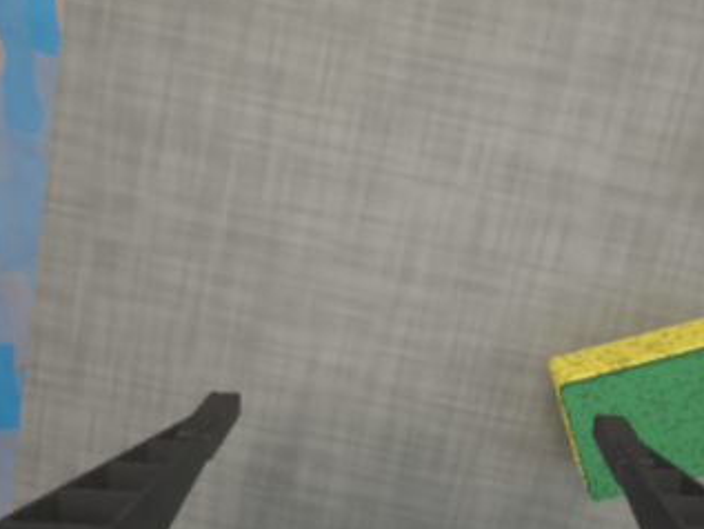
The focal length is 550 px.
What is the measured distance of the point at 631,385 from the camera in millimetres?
231

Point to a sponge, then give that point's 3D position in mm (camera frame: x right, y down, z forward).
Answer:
[674,398], at (140, 58, 229)

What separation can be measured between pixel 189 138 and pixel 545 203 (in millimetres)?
171

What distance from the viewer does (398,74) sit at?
24.2cm

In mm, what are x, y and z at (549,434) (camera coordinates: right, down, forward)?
(101, 85, 277)

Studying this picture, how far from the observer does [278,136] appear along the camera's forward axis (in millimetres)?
259

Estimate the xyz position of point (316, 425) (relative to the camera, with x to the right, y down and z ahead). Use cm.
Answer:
(-1.6, 8.1, 29.6)

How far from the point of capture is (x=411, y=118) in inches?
9.70

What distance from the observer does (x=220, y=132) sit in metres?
0.263

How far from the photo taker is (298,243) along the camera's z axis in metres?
0.271

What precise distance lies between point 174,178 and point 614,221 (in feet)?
0.692

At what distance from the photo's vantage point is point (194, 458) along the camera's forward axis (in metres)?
0.155

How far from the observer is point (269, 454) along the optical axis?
304 millimetres
